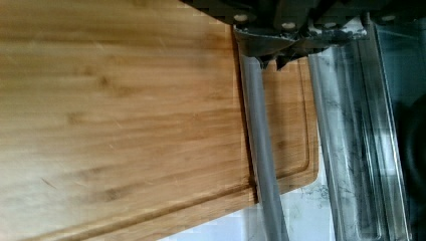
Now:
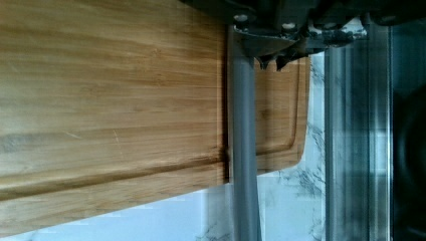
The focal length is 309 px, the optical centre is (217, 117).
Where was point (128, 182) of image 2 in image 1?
[186, 210]
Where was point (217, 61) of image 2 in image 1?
[238, 113]
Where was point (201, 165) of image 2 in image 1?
[236, 191]
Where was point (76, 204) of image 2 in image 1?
[156, 229]
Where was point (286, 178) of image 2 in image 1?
[308, 193]
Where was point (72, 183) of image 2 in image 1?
[152, 215]
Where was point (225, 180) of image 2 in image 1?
[256, 201]
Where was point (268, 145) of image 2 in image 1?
[287, 168]
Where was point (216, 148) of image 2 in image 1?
[245, 177]
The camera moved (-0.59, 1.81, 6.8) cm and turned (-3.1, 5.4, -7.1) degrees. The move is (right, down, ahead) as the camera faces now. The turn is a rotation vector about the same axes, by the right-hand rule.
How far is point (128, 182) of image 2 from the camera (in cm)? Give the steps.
In image 1: (186, 210)
Lens distortion: small
Corrected for the turn = (186, 210) rotated by (3.1, -5.4, 7.1) degrees = (147, 187)
Shift in x = 147 - 128 = 19 px
Pixels from centre = 147 - 217 = -70 px
Depth = (focal length · move right - pixels from centre · move ahead) / shift = (309 · (-0.59) - (-70) · 6.8) / 19 = (-182.31 - (-476)) / 19 = 293.69 / 19 = 15.5 cm
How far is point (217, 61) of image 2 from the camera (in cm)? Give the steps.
In image 1: (238, 113)
Lens distortion: small
Corrected for the turn = (238, 113) rotated by (3.1, -5.4, 7.1) degrees = (210, 97)
Shift in y = 97 - 61 = 36 px
Pixels from centre = 97 - 117 = -20 px
Depth = (focal length · move down - pixels from centre · move ahead) / shift = (309 · 1.81 - (-20) · 6.8) / 36 = (559.29 - (-136)) / 36 = 695.29 / 36 = 19.3 cm
